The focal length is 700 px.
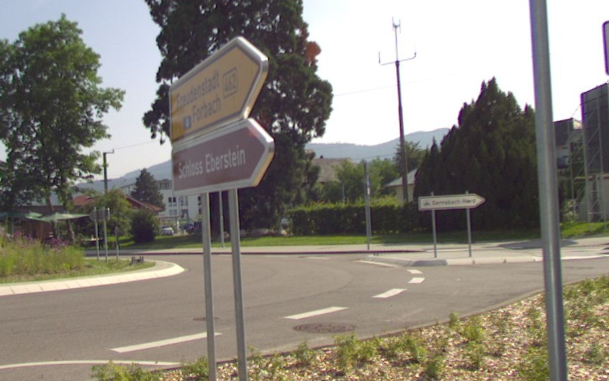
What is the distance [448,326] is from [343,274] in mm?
10755

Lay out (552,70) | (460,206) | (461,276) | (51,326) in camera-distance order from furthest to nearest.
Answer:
(460,206)
(461,276)
(51,326)
(552,70)

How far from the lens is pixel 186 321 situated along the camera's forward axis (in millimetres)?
9679

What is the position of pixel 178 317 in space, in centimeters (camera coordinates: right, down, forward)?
(-187, 184, 1020)

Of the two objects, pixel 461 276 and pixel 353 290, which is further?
pixel 461 276

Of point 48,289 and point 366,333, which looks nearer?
point 366,333

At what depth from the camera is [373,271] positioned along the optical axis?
20.7 m

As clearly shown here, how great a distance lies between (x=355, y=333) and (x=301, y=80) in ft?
123

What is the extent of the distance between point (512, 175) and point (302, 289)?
24.7m

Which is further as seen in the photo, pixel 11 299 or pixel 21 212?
pixel 21 212

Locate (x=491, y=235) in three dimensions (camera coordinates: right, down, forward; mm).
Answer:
(8729, 2160, 35812)

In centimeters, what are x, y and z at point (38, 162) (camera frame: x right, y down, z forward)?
(-1811, -192, 4528)

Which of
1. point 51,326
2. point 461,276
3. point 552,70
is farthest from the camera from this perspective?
point 461,276

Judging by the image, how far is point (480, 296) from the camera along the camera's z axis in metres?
12.7

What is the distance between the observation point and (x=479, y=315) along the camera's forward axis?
32.2 ft

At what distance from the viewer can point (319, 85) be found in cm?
4631

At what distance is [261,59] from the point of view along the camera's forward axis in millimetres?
4212

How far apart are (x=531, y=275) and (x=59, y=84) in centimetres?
3552

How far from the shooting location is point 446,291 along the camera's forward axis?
1372 centimetres

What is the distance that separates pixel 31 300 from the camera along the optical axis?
12.4 meters

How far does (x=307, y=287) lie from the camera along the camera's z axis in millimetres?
14834

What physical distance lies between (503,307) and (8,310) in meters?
7.68

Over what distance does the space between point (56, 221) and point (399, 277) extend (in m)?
33.9
